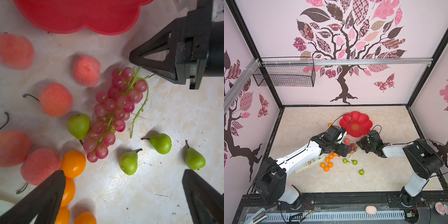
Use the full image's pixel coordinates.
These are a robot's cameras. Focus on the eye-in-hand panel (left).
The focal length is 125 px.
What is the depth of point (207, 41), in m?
0.111
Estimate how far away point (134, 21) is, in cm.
17.7
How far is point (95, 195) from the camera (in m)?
0.195
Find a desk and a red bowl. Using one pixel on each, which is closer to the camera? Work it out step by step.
Desk: at (193, 116), depth: about 25.2 cm
Red bowl: at (81, 15), depth: about 20.8 cm
Depths: 20.8 < 25.2
Closer to the camera: red bowl
